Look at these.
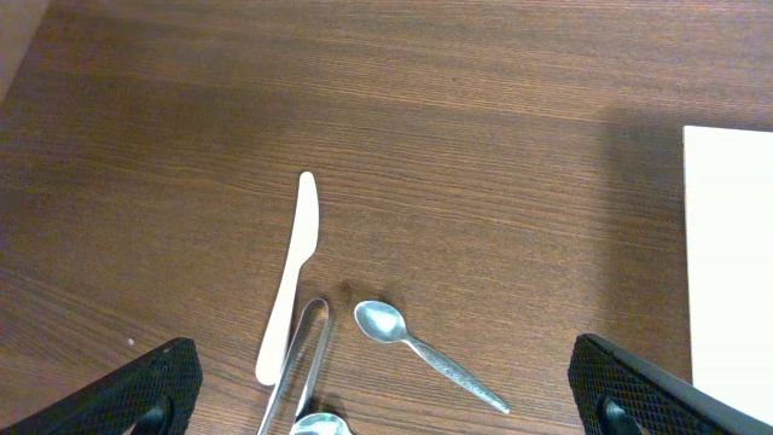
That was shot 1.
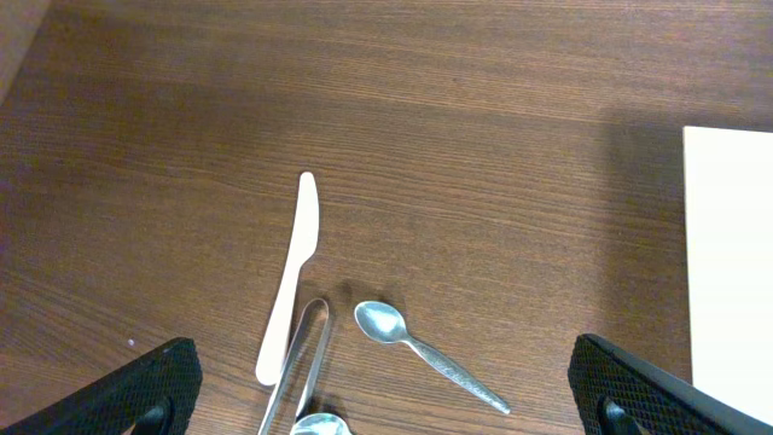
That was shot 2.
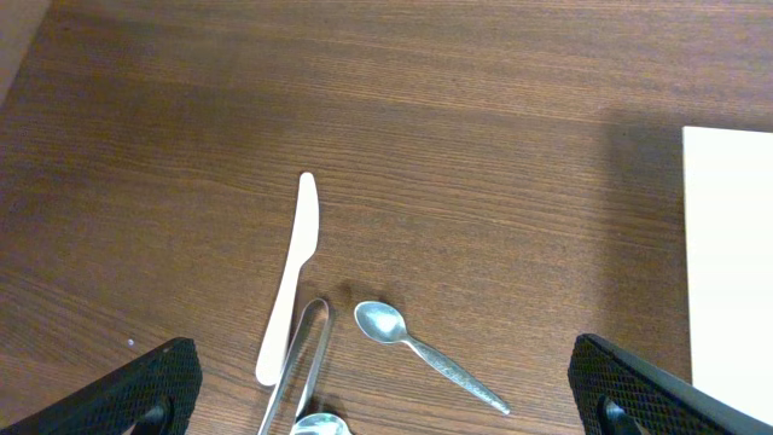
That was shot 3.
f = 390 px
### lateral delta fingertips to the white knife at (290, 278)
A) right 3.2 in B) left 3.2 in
B) left 3.2 in

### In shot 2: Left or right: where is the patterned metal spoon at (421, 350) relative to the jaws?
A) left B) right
B) right

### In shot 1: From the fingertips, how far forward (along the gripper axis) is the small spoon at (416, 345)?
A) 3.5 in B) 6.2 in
B) 6.2 in

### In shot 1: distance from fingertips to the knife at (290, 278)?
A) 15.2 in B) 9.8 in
B) 9.8 in

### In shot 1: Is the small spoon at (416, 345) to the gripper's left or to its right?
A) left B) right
B) right

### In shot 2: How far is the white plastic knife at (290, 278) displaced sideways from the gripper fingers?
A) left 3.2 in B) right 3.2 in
A) left 3.2 in

